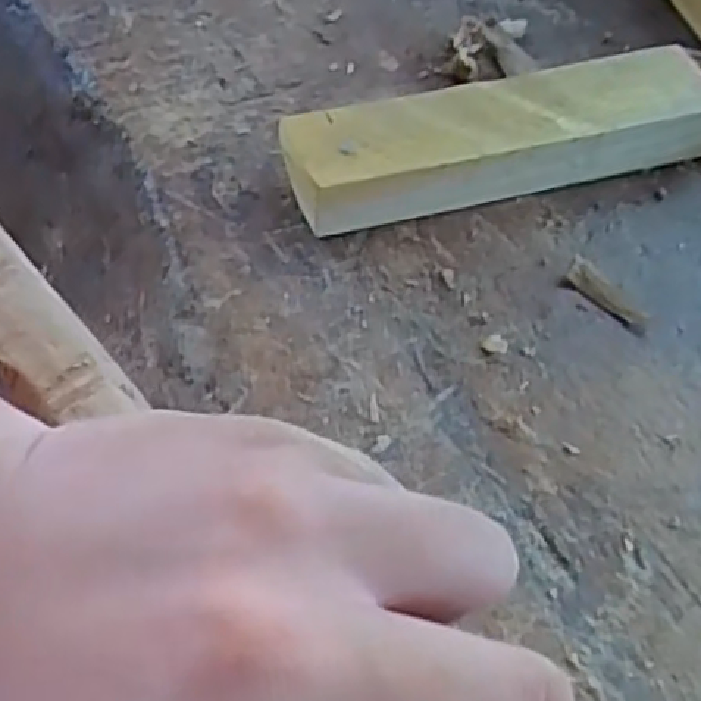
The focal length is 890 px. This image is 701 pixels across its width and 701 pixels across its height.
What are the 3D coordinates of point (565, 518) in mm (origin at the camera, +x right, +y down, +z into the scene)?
(60, 47, 252)

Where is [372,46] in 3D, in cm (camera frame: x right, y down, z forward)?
(0.9, -12.1, 35.8)

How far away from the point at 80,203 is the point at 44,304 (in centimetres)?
11.0

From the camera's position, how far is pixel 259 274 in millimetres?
294

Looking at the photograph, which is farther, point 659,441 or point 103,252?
point 103,252

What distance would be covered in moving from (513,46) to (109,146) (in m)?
0.164

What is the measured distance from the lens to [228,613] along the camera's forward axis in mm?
138

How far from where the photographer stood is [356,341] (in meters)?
0.281

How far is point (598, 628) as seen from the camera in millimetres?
235

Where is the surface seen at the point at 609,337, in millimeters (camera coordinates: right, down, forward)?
(82, -4, 287)

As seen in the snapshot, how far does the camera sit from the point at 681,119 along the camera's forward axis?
1.031ft

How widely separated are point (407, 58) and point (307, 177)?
0.096 metres

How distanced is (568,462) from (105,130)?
204mm

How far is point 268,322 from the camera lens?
28.3 centimetres

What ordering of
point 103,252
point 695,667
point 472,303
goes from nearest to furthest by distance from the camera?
point 695,667, point 472,303, point 103,252

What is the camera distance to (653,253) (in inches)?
12.05

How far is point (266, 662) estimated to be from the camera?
0.439 feet

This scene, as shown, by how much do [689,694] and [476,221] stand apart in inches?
6.37

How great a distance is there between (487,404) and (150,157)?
0.150m

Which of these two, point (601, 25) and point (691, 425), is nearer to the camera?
point (691, 425)

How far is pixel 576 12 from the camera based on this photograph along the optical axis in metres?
0.376

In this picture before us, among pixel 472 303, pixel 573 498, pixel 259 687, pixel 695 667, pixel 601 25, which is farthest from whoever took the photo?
pixel 601 25

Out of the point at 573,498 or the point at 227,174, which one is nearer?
the point at 573,498
